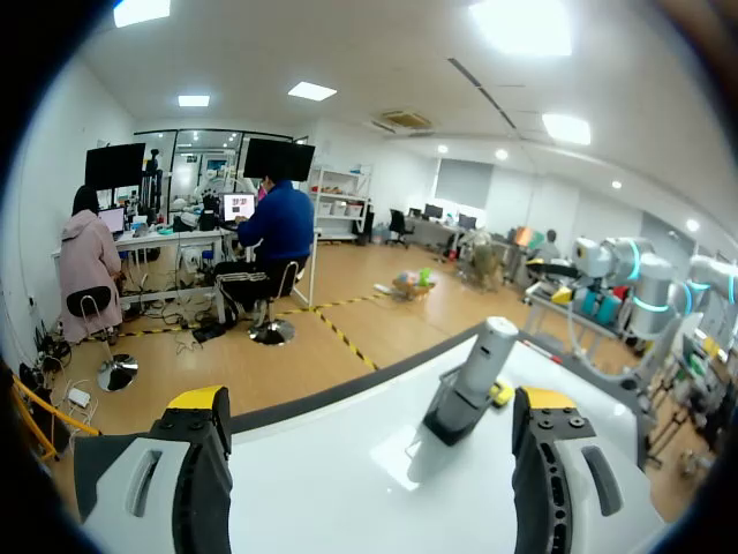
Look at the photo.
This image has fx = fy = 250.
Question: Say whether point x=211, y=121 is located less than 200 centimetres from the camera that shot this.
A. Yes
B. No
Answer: B

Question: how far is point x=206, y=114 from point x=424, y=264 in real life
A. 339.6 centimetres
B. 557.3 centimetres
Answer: B

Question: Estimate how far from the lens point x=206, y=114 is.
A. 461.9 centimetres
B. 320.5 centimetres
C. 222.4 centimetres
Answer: B

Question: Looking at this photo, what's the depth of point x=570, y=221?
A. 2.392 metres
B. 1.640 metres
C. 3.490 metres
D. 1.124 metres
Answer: C

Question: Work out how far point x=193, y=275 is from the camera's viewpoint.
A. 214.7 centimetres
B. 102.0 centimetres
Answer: A

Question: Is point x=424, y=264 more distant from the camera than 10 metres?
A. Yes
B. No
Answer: B

